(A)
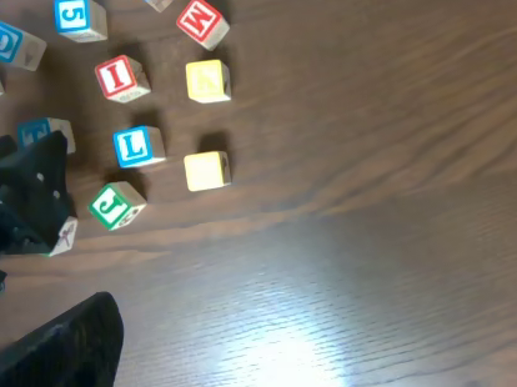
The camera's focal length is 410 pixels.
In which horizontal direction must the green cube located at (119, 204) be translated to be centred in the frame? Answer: right
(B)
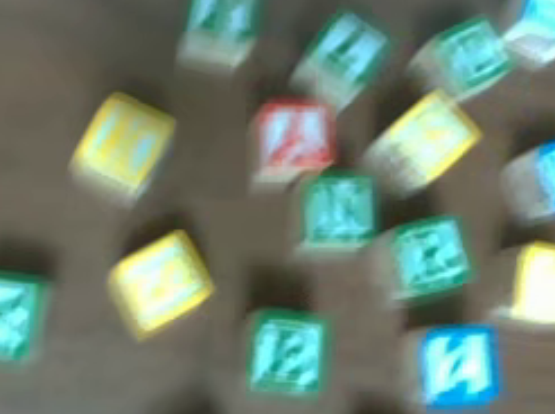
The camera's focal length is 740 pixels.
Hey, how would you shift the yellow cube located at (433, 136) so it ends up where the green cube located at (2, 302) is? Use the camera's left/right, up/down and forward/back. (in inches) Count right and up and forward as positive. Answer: -7.0, -2.6, -1.6
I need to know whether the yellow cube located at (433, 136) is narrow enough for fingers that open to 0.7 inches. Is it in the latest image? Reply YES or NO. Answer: NO.
